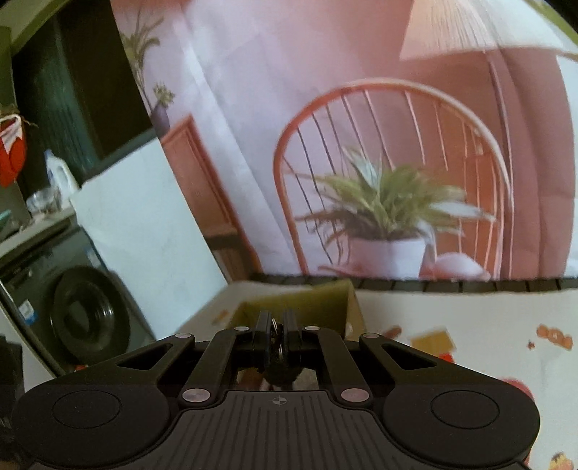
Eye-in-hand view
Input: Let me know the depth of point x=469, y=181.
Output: around 28.7 cm
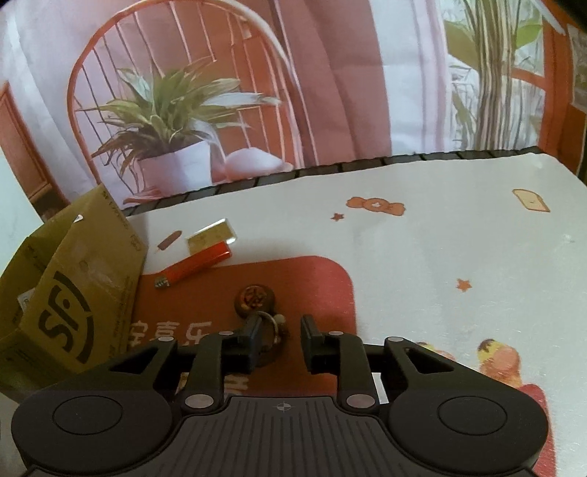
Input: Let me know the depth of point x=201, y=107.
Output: around 33.2 cm
